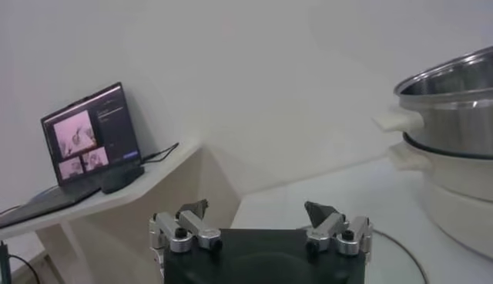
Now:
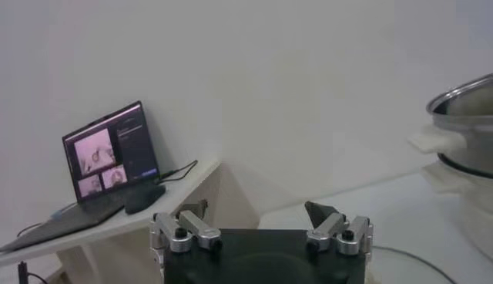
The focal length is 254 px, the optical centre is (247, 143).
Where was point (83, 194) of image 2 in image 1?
[64, 177]
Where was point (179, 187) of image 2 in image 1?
[158, 169]
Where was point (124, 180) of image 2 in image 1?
[105, 162]
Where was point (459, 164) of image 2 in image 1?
[418, 143]
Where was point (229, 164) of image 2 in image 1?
[210, 148]
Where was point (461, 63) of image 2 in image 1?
[435, 49]
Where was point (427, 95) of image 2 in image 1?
[402, 79]
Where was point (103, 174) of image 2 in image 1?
[84, 156]
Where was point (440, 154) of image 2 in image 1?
[404, 134]
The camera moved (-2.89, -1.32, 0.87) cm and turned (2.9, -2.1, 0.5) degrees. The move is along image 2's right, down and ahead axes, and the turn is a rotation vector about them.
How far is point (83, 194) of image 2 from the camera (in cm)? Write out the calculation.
Match in image 1: (64, 177)
Lens distortion: small
With the camera's turn undone = (64, 177) rotated by (-2.9, 2.1, -0.5) degrees = (77, 191)
Shift in x = 77 - 83 = -6 px, too small to triangulate
Depth ≈ 87.3 cm
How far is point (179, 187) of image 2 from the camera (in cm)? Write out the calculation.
Match in image 1: (158, 169)
Lens distortion: small
With the camera's turn undone = (158, 169) rotated by (-2.9, 2.1, -0.5) degrees = (168, 182)
Shift in x = 168 - 179 = -11 px
Pixels from centre = 168 - 247 = -79 px
Depth = (focal length × move right - pixels from centre × move ahead) / shift = (254 × (-2.89) - (-79) × 0.87) / (-11) = (-734.06 - (-68.73)) / (-11) = -665.33 / (-11) = 60.5 cm
